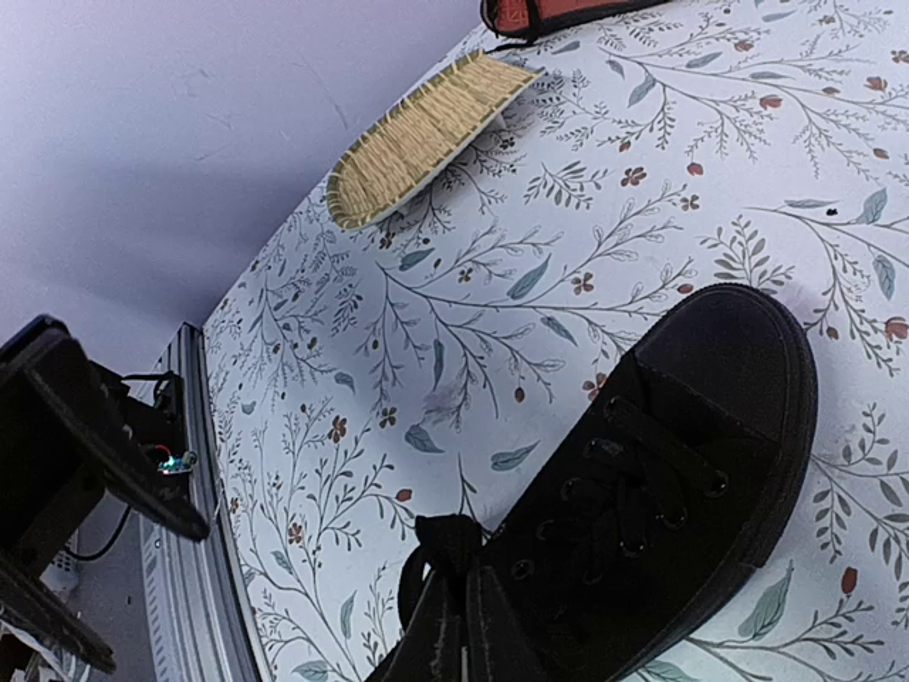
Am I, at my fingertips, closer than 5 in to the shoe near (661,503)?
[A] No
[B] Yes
B
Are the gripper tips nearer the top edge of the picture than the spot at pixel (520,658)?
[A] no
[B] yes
B
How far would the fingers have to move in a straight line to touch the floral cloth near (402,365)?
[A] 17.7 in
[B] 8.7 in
B
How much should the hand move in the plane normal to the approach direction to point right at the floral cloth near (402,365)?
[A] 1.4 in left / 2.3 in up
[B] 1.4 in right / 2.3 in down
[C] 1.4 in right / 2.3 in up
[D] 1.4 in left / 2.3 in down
D
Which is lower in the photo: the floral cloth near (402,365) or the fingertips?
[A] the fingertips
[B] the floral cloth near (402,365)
A
